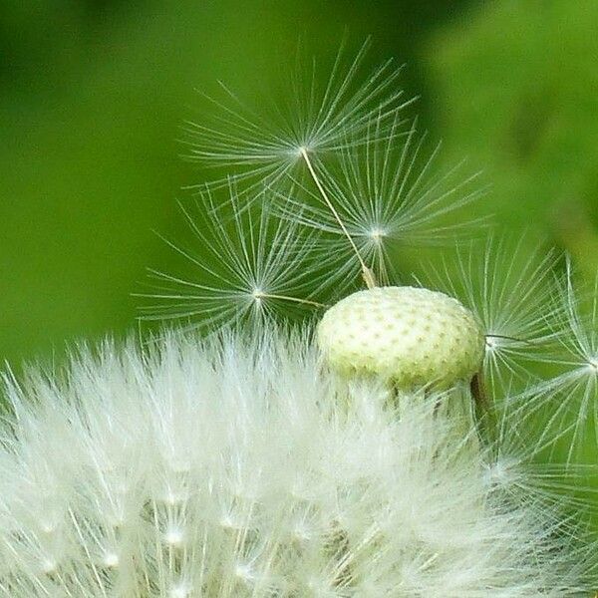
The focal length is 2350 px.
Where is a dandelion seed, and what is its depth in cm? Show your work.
Location: (297, 122)
Edge pixels: (191, 157), (397, 82)
Size in the image = √((397 - 191)² + (157 - 82)²) = 219 px
Actual size ≈ 1.5 cm
Distance from the camera = focal length · actual size / size in the image = 2350 · 1.5 / 219 = 16.1 cm
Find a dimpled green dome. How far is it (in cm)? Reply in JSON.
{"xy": [403, 337], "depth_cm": 12.3}
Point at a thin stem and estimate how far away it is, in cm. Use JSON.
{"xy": [338, 218], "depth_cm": 13.6}
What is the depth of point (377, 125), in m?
0.154
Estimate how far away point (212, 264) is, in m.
0.159
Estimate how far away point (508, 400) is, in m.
0.130
